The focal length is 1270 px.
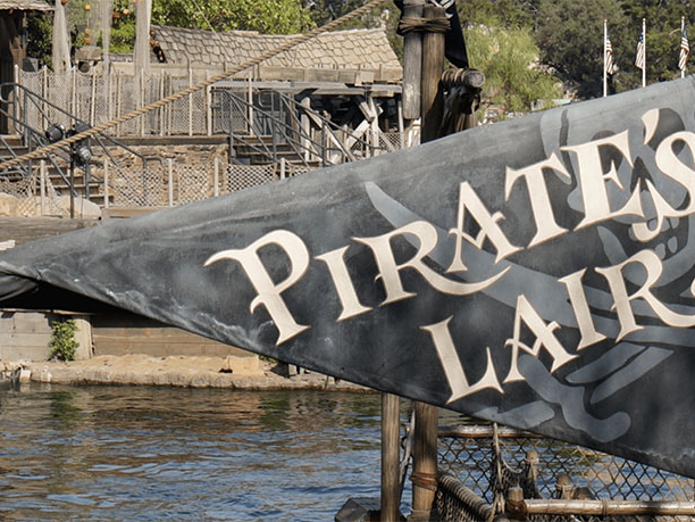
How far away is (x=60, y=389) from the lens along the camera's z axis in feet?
86.4

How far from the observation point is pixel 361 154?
3703 cm

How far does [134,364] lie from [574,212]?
23403 mm

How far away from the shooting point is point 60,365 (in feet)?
88.4

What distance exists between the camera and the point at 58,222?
590 cm

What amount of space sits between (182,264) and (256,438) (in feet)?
59.5

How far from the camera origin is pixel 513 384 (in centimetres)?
463

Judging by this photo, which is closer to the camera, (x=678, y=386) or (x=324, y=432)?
(x=678, y=386)

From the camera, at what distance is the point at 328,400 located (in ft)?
85.0

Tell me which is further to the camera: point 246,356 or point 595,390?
point 246,356

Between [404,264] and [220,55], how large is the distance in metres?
37.3

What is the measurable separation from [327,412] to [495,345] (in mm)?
20386

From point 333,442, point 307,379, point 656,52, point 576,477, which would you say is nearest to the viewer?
point 576,477

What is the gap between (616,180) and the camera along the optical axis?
4.64 metres

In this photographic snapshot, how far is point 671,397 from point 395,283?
1114 mm

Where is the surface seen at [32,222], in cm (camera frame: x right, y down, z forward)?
(-144, -18, 585)

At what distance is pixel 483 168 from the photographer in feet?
15.3

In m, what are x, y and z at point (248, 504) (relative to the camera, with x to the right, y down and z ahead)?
(-1.39, 3.39, 17.82)

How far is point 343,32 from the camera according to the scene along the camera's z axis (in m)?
45.0

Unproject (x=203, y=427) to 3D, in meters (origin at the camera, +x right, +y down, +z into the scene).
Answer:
(-2.62, 3.02, 23.29)

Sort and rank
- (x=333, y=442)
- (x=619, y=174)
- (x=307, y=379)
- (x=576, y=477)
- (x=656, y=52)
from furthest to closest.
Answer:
(x=656, y=52) > (x=307, y=379) > (x=333, y=442) > (x=576, y=477) > (x=619, y=174)

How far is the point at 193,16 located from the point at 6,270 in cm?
5456

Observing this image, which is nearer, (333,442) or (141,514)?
(141,514)
